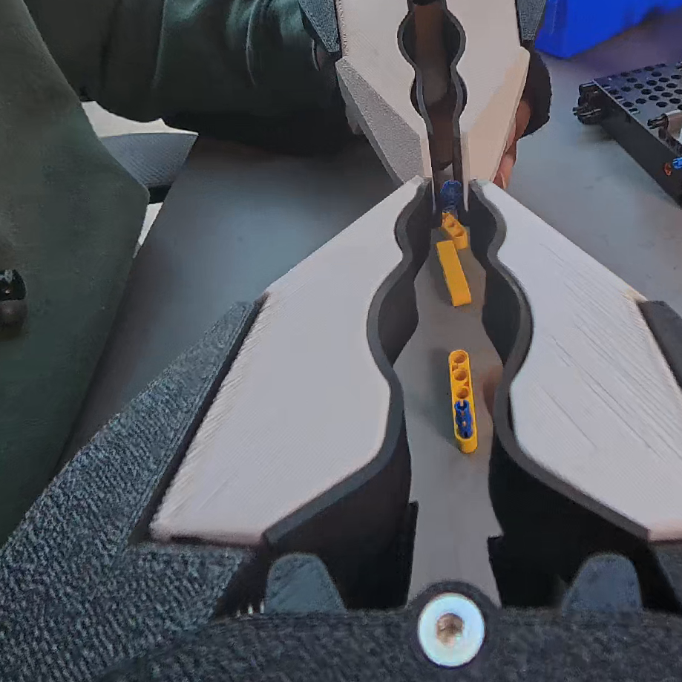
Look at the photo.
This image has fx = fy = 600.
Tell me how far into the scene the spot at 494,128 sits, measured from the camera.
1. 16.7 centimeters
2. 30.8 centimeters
1.
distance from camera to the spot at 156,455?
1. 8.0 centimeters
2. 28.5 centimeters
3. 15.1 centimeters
1.
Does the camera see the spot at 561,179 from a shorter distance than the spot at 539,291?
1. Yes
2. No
2.
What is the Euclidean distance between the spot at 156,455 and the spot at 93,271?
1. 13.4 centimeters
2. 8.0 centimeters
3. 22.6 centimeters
3.
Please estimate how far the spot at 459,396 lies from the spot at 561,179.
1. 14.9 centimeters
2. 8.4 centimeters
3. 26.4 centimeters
1.
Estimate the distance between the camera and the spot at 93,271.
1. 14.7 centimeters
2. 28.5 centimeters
2.
